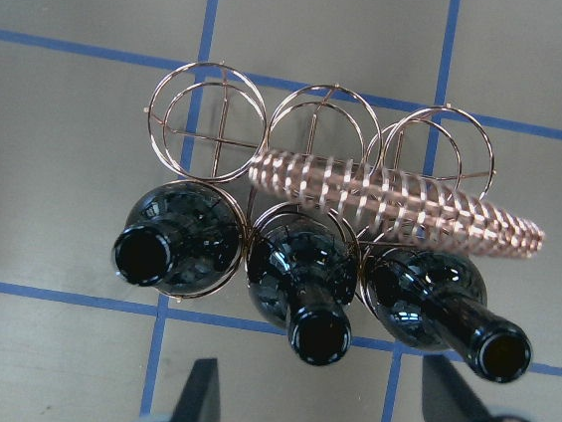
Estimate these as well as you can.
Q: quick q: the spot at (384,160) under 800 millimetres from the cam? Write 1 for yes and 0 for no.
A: 1
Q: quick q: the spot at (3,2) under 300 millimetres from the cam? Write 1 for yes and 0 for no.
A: 0
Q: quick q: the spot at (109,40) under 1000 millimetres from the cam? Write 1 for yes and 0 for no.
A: 1
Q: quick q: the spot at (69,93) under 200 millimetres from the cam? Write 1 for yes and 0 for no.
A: 0
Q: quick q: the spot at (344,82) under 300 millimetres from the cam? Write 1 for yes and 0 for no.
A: 0
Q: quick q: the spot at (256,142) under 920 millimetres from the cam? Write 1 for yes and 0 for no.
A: 1
